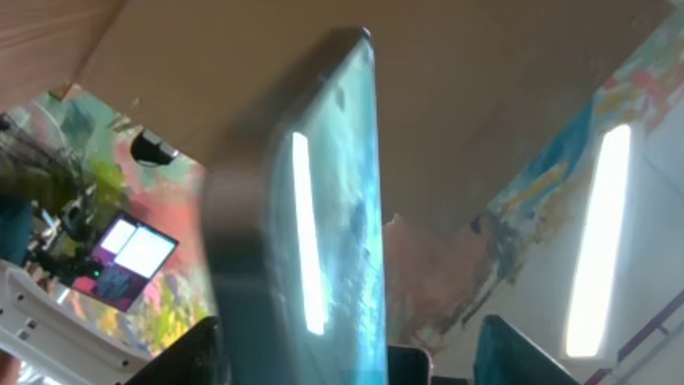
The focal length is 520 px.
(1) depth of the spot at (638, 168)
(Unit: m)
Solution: It's about 2.102 m away.
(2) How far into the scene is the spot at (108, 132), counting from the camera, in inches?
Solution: Depth: 90.4 in.
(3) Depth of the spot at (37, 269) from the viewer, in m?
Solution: I'd estimate 1.888 m.
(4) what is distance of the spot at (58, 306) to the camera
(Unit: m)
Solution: Estimated at 0.484 m.
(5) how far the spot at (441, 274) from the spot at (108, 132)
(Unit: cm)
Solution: I'd say 187.0 cm.
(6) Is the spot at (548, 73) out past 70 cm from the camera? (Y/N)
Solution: Y
